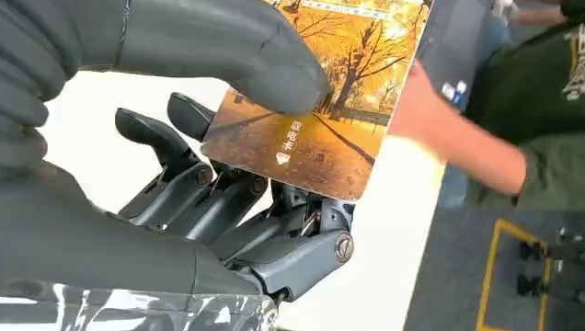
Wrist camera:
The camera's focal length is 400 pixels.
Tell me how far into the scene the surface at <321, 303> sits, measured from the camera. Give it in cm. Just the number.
43.1
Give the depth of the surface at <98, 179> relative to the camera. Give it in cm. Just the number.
33.9
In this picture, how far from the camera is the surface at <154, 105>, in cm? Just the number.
35.8
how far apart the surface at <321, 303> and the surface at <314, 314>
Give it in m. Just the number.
0.014
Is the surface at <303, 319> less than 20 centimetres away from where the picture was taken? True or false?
false
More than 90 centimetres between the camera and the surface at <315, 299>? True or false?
false
